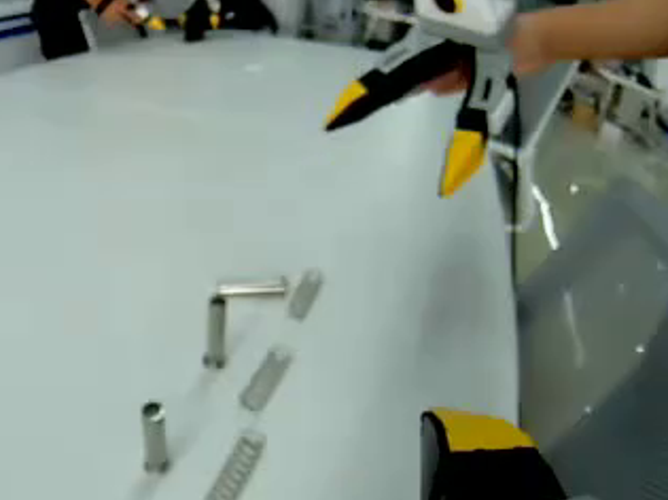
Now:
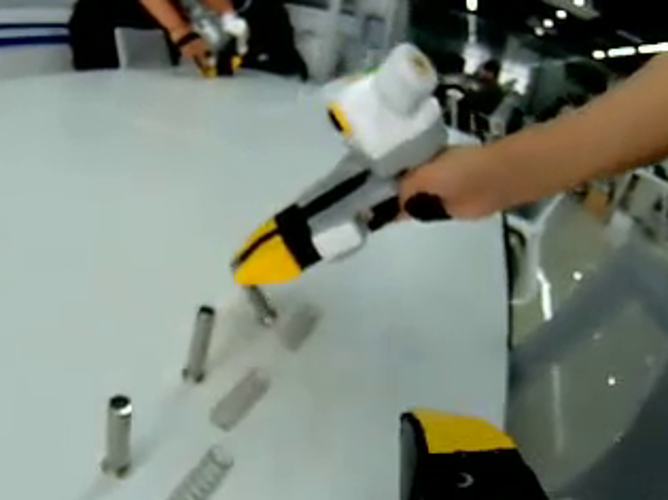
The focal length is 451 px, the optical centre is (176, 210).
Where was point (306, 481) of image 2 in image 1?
[337, 450]
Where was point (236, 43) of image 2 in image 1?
[206, 2]
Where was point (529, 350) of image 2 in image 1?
[535, 286]
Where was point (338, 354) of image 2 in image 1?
[350, 318]
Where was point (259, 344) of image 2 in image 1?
[272, 321]
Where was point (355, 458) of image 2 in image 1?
[380, 420]
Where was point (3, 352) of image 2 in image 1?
[28, 371]
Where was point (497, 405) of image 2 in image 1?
[510, 347]
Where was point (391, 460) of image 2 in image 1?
[414, 417]
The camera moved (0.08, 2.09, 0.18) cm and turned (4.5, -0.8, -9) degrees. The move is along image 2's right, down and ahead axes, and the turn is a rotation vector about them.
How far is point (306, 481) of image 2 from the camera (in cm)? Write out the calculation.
In image 1: (337, 450)
Lens distortion: too large to triangulate
Depth ≈ 21.8 cm
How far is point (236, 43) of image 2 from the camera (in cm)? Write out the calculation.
In image 1: (206, 2)
Lens distortion: too large to triangulate
Depth ≈ 148.6 cm
